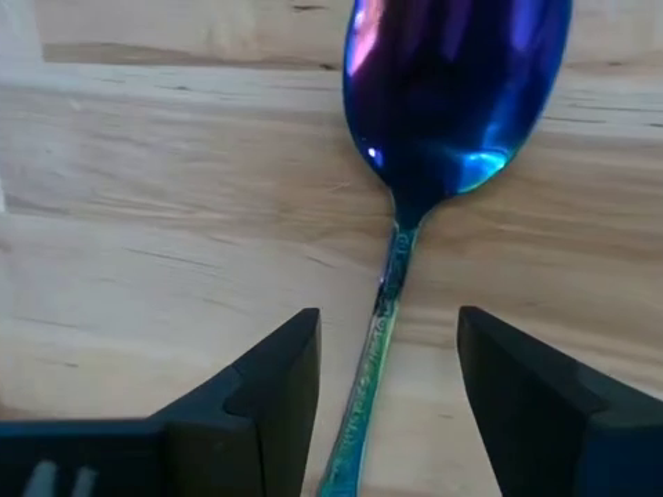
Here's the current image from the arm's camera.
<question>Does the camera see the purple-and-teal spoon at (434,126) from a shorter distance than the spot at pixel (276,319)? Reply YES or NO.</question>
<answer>YES</answer>
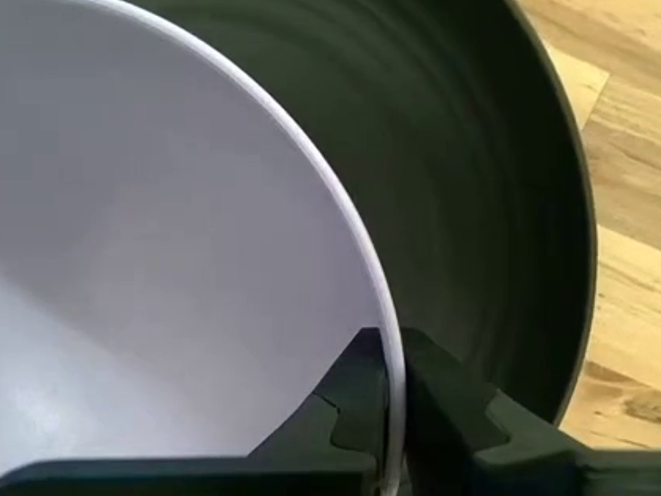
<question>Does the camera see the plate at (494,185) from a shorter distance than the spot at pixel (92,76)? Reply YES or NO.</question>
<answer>NO</answer>
